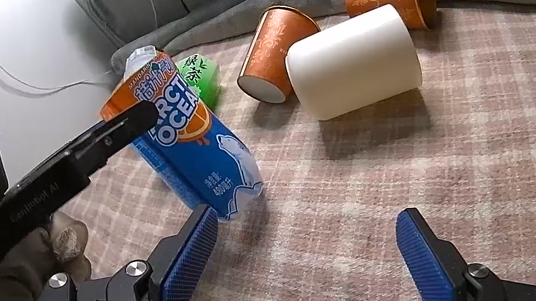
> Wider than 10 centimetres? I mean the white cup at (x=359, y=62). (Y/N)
N
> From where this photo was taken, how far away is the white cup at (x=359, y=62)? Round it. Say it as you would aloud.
Twenty-one centimetres
